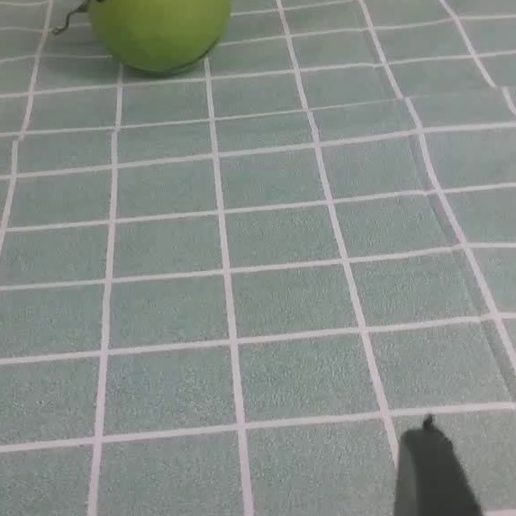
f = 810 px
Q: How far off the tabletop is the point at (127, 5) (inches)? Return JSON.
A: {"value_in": 1.9}
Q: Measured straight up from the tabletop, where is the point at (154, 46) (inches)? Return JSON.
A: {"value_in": 1.1}
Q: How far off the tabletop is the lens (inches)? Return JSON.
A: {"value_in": 8.3}
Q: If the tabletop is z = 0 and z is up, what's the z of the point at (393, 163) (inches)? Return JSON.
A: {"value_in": 0.0}
